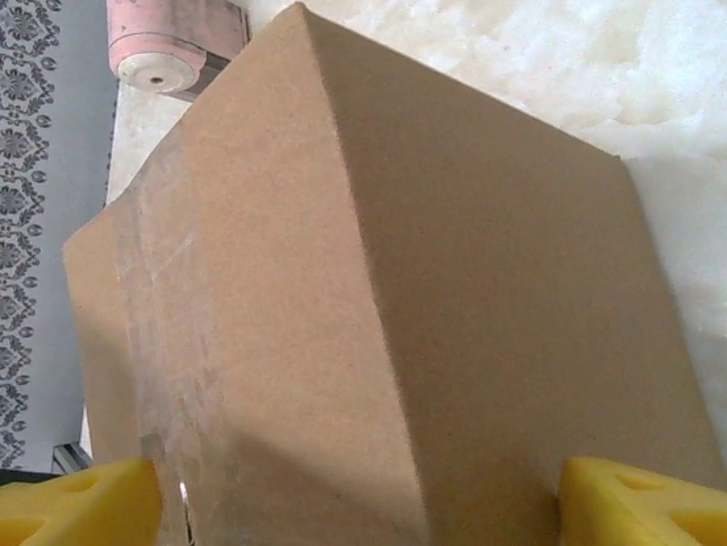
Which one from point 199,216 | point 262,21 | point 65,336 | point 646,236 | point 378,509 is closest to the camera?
point 378,509

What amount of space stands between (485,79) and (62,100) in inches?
20.00

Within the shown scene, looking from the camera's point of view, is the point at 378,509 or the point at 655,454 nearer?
the point at 378,509

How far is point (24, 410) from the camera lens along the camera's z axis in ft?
1.983

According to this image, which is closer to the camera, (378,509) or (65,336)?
(378,509)

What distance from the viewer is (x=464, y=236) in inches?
3.95

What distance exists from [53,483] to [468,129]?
0.344ft

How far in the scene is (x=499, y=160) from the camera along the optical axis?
126 mm

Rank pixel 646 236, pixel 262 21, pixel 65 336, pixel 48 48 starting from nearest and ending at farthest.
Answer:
pixel 646 236
pixel 262 21
pixel 48 48
pixel 65 336

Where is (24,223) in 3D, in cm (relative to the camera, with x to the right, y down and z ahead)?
(-37.6, -5.5, 56.3)

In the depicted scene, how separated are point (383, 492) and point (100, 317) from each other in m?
0.112

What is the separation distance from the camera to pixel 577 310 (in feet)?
0.422

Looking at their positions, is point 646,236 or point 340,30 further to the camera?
point 646,236

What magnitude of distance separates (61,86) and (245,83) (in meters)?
0.580

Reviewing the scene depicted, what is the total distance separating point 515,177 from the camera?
12.9cm

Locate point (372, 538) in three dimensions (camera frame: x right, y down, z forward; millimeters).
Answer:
(1, 39, 74)

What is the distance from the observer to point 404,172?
0.093 meters

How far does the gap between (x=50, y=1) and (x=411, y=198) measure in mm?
619

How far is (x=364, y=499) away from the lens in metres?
0.075

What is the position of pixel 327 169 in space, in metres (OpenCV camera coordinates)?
(-0.006, -0.017, 0.085)

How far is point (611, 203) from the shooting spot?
18.1 cm

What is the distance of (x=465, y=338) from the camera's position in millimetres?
89

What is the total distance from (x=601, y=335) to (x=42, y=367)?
2.168 ft
